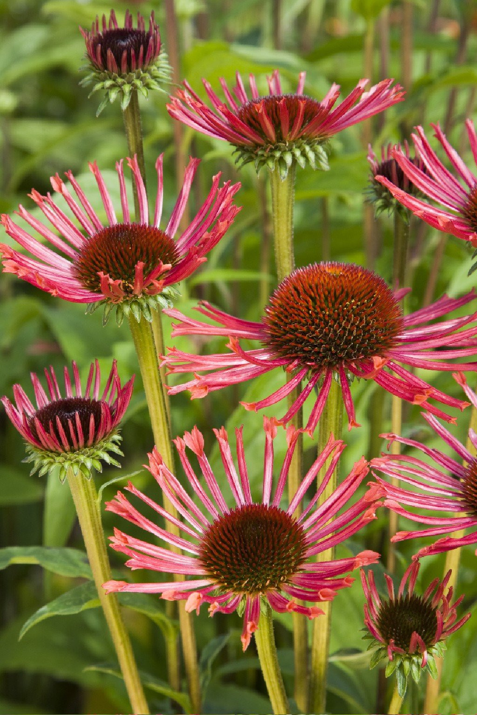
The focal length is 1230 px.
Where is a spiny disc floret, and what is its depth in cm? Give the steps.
Pixel: (332, 315)
Opposite edges: (263, 321), (400, 311)
Size in the image = sqrt((400 - 263)^2 + (321 - 311)^2) = 137 px
Physical size ≈ 4.2 cm
Distance = focal length * physical size / size in the image = 1230 * 4.2 / 137 = 37.7 cm
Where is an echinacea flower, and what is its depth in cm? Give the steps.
Pixel: (245, 533)
Opposite edges: (112, 538), (374, 516)
Size in the image = sqrt((374 - 112)^2 + (538 - 516)^2) = 263 px
Physical size ≈ 7.4 cm
Distance = focal length * physical size / size in the image = 1230 * 7.4 / 263 = 34.6 cm
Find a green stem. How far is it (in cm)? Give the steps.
Pixel: (295, 467)
Opposite edges: (278, 171), (304, 711)
Size in the image = sqrt((304 - 278)^2 + (711 - 171)^2) = 541 px
Physical size ≈ 17.4 cm
Distance = focal length * physical size / size in the image = 1230 * 17.4 / 541 = 39.6 cm
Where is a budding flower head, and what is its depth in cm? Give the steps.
Pixel: (410, 625)
Opposite edges: (403, 696), (415, 561)
Size in the image = sqrt((415 - 403)^2 + (696 - 561)^2) = 136 px
Physical size ≈ 3.9 cm
Distance = focal length * physical size / size in the image = 1230 * 3.9 / 136 = 35.3 cm
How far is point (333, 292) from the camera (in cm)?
37.3
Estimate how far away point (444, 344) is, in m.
0.36
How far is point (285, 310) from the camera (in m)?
0.38
